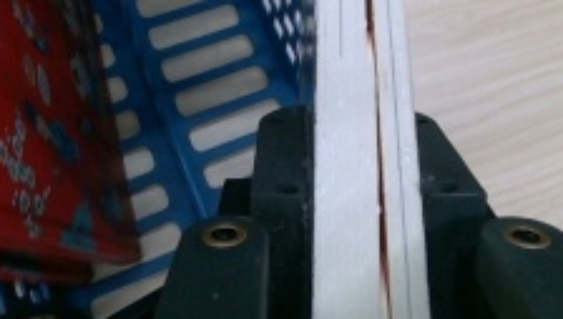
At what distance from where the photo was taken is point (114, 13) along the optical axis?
0.34 meters

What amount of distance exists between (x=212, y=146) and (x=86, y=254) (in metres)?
0.11

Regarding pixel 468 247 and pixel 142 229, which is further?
pixel 142 229

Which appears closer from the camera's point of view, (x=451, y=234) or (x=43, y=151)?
(x=451, y=234)

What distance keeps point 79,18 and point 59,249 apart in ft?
0.49

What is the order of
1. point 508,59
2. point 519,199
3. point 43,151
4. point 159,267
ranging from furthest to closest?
point 508,59, point 519,199, point 159,267, point 43,151

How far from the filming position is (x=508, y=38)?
14.40 inches

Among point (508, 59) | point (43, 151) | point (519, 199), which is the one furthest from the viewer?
point (508, 59)

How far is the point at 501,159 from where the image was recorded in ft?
1.12

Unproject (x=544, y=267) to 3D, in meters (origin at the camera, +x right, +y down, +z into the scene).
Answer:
(0.032, 0.013, 0.067)

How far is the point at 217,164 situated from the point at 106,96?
76mm

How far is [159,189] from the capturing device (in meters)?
0.32

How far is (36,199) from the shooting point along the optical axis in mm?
186

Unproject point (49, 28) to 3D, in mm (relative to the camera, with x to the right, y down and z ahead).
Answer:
(-104, -59, 244)

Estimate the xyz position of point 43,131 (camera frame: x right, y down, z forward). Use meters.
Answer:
(-0.090, -0.011, 0.208)

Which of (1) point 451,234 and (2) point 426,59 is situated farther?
(2) point 426,59

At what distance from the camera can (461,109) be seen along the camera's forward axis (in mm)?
348

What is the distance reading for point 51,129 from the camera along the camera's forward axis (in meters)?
0.22

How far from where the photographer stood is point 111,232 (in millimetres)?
260

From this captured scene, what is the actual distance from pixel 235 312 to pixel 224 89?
28.2cm

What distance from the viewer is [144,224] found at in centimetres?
30.8

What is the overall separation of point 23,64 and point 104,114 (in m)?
0.10

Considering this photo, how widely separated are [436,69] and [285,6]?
0.389 ft
